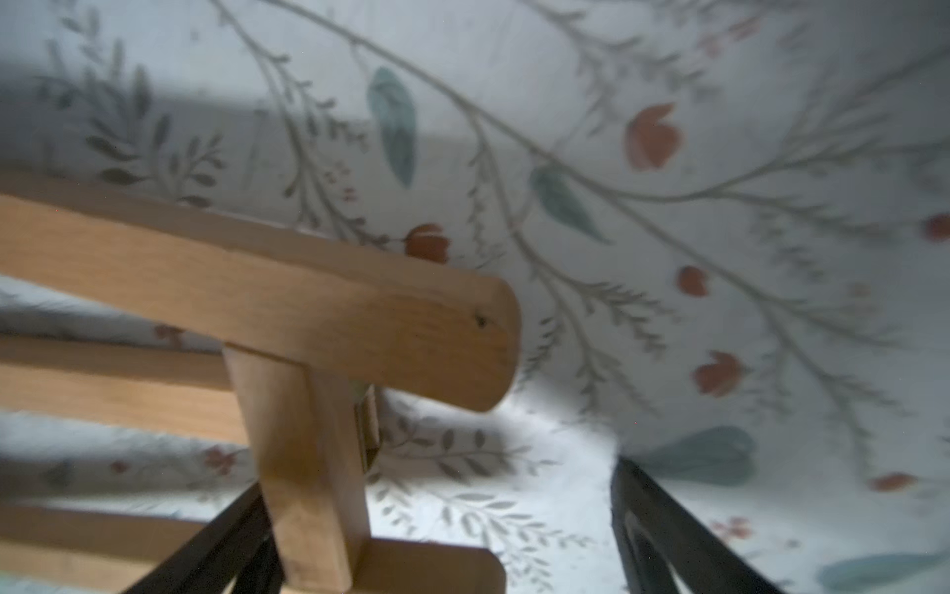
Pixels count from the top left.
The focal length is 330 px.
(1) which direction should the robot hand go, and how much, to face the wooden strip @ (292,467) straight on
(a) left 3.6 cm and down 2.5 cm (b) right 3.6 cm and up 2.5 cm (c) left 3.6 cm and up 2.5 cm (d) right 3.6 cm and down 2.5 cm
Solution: c
